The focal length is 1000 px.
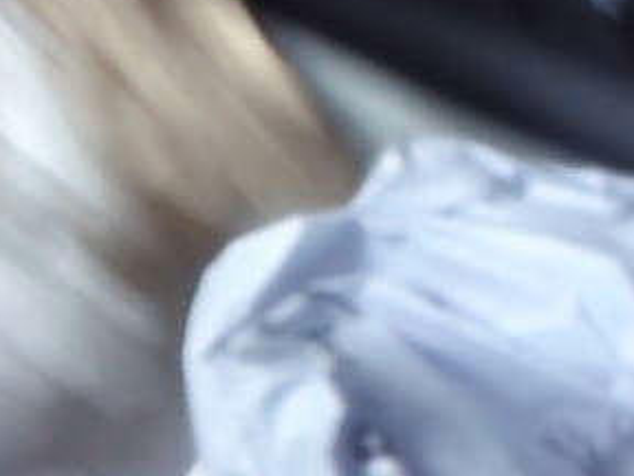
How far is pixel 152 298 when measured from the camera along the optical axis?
19.6 centimetres

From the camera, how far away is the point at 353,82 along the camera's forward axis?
20.2 cm

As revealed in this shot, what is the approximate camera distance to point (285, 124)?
0.648 ft

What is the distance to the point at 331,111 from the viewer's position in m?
0.201

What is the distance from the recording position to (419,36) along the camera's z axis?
18.2 cm

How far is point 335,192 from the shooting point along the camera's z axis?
189mm

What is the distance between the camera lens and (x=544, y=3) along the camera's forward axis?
0.555 ft

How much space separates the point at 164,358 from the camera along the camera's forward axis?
190 mm
